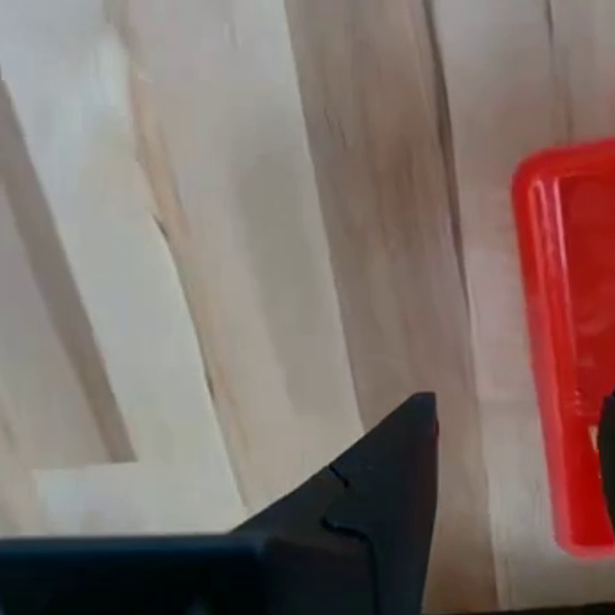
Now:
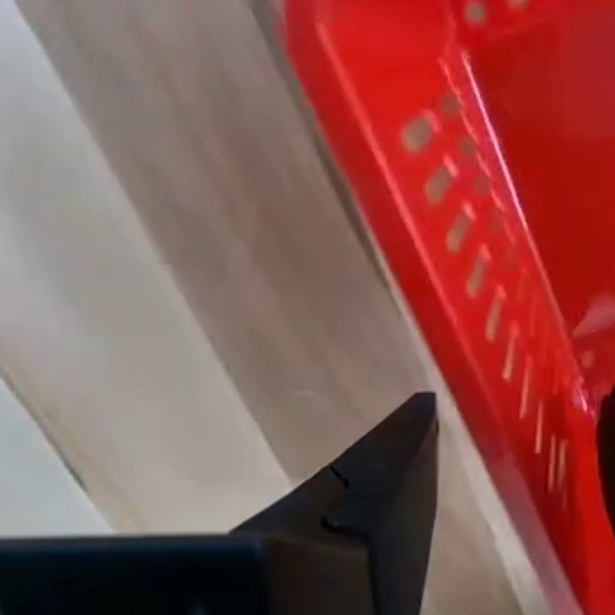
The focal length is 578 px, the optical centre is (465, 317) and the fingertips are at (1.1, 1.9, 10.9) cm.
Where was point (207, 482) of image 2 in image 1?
[305, 415]
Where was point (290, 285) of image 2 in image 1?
[404, 284]
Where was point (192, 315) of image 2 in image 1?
[335, 293]
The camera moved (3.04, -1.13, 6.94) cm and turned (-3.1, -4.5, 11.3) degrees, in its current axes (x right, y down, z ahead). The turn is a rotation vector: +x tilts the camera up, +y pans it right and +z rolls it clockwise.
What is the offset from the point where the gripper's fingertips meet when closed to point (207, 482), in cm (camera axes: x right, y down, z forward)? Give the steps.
In image 1: (305, 415)
Lens distortion: small
Without the rotation = (305, 415) rotated by (3.1, 4.5, -11.3) degrees = (372, 406)
Disparity in x = 372 − 207 = 165 px
Pixels from centre = 372 − 465 = -93 px
Depth = (focal length × move right − pixels from centre × move ahead) ÷ disparity = (578 × 3.04 − (-93) × 6.94) ÷ 165 = (1757.12 − (-645.42)) ÷ 165 = 2402.54 ÷ 165 = 14.6 cm
Right of the camera = (x − centre x) × depth ÷ focal length = (207 − 465) × 14.6 ÷ 578 = -6.5 cm
Down from the camera = (y − centre y) × depth ÷ focal length = (482 − 317) × 14.6 ÷ 578 = 4.2 cm
From the fingertips = (right, down, depth) − fingertips = (-6.5, 4.2, 14.6) − (1.1, 1.9, 10.9) = (-7.6, 2.3, 3.7) cm
Would closing now pinch that exact spot? no
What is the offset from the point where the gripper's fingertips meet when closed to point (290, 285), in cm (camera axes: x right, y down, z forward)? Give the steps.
In image 1: (404, 284)
Lens distortion: small
Without the rotation = (404, 284) rotated by (3.1, 4.5, -11.3) degrees = (441, 261)
Disparity in x = 441 − 290 = 151 px
Pixels from centre = 441 − 465 = -24 px
Depth = (focal length × move right − pixels from centre × move ahead) ÷ disparity = (578 × 3.04 − (-24) × 6.94) ÷ 151 = (1757.12 − (-166.56)) ÷ 151 = 1923.68 ÷ 151 = 12.7 cm
Right of the camera = (x − centre x) × depth ÷ focal length = (290 − 465) × 12.7 ÷ 578 = -3.8 cm
Down from the camera = (y − centre y) × depth ÷ focal length = (285 − 317) × 12.7 ÷ 578 = -0.7 cm
From the fingertips = (right, down, depth) − fingertips = (-3.8, -0.7, 12.7) − (1.1, 1.9, 10.9) = (-4.9, -2.6, 1.8) cm
Would closing now pinch that exact spot? no
